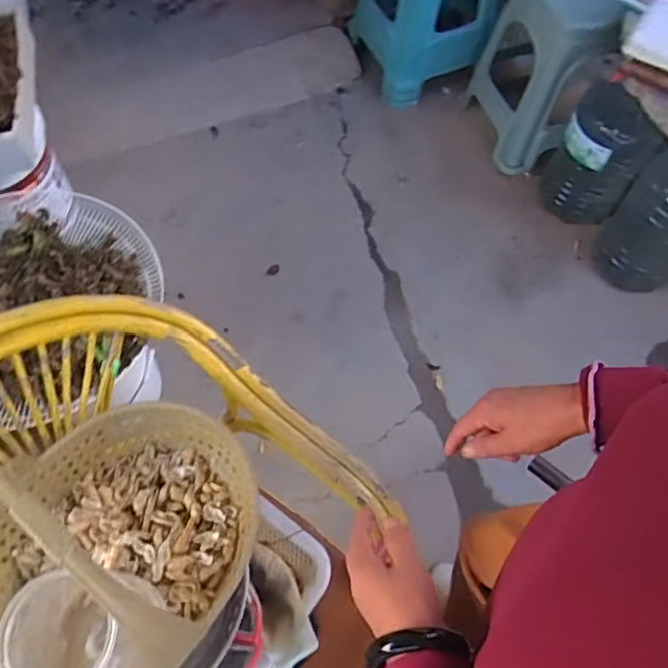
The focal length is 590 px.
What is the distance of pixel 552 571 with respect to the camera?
1.174 ft

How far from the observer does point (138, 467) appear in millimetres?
819

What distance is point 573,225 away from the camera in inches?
65.10

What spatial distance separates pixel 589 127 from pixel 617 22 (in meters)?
0.25

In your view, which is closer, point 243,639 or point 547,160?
point 243,639

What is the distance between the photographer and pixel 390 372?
1485mm

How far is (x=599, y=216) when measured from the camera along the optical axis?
1.64 meters

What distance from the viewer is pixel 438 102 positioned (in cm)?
175.5

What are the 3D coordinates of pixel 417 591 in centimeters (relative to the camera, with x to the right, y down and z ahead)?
(6.2, 19.2, 44.5)

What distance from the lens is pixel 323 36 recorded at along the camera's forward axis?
1738mm

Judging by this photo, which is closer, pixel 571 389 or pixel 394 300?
pixel 571 389

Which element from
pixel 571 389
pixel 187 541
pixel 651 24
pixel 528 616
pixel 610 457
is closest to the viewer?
pixel 528 616

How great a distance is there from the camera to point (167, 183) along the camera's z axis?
162.1 centimetres

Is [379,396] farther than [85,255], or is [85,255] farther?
[379,396]

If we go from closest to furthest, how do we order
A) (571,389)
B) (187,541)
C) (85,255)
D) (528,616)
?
(528,616) → (571,389) → (187,541) → (85,255)

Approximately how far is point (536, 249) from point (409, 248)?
35.1 cm

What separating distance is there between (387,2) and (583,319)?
1.05 meters

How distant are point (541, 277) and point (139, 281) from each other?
1054mm

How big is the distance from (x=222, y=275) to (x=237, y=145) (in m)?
0.42

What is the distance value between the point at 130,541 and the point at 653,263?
1.39 metres

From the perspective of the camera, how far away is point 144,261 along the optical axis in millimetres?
1110

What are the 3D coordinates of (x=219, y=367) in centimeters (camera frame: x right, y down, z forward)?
(-16.3, 4.7, 84.0)

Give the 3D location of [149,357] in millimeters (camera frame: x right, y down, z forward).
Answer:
(-404, 50, 1286)
